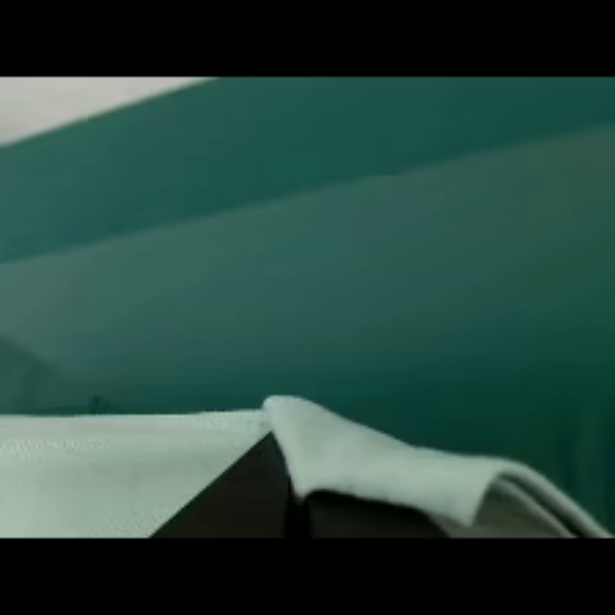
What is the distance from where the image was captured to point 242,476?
0.127 meters

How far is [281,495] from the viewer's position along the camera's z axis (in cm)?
12.0

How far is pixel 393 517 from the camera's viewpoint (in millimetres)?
108

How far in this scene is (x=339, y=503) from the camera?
0.377 feet

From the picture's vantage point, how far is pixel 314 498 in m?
0.121

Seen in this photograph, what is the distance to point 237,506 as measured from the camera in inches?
4.50
